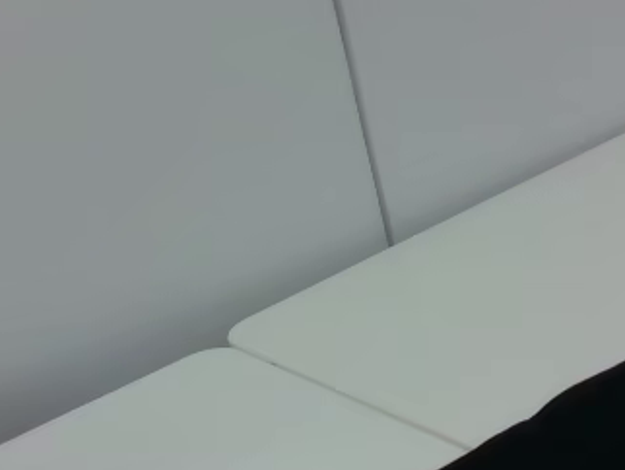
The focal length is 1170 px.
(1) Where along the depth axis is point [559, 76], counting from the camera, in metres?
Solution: Roughly 1.043m
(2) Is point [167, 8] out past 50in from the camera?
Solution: No
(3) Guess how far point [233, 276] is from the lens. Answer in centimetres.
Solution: Roughly 92.3cm
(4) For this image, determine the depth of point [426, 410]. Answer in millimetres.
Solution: Roughly 690mm
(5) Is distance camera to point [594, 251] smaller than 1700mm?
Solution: Yes
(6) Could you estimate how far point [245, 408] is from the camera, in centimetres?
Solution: Roughly 74.9cm
